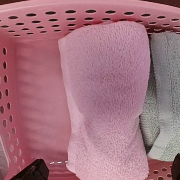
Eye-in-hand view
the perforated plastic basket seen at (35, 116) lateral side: left
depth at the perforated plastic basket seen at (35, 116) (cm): 16.8
